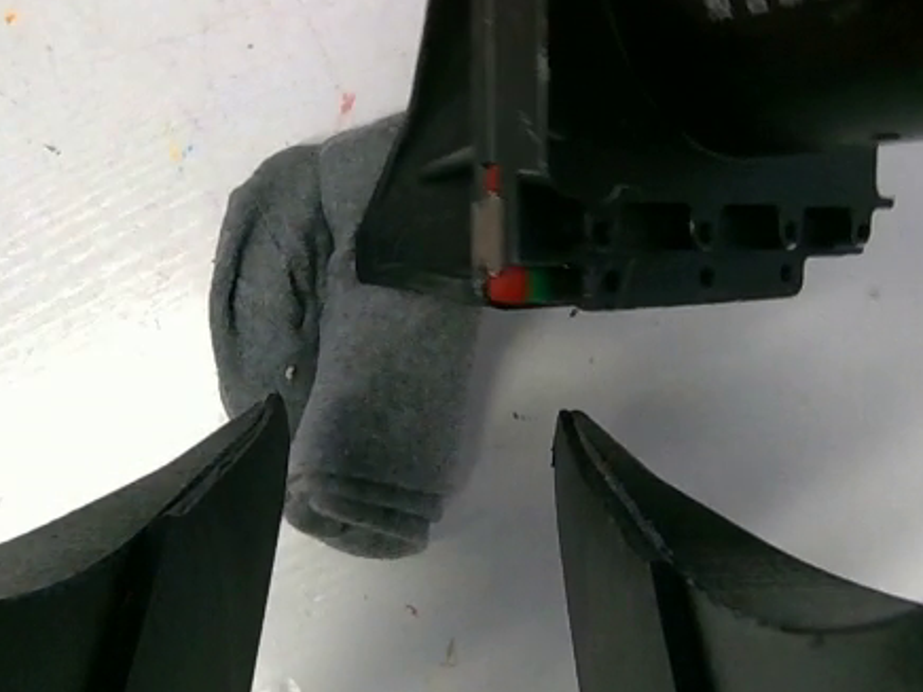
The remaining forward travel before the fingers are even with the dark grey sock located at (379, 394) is 0.024 m.
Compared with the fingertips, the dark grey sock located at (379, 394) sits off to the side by 0.011 m left.
